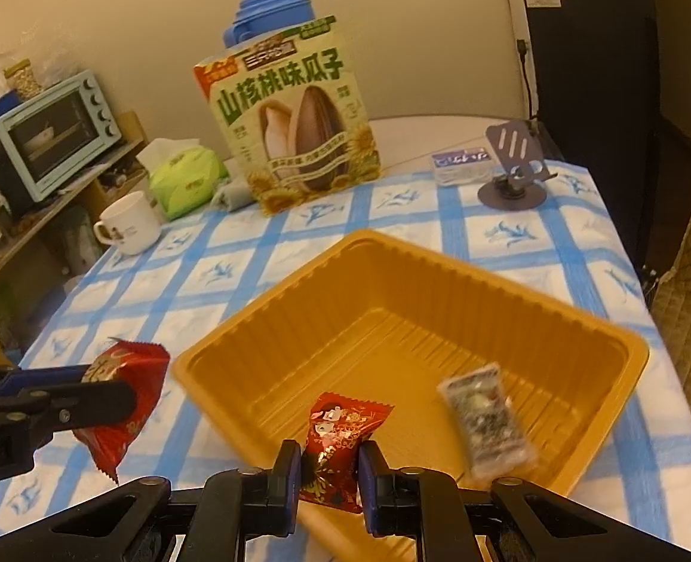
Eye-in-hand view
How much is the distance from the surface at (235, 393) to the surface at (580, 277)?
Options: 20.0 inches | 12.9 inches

12.9 inches

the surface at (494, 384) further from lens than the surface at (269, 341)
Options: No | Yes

No

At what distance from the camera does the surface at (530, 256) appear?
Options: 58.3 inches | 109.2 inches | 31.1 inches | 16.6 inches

16.6 inches

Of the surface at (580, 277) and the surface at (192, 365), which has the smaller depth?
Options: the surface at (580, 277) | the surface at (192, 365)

the surface at (192, 365)

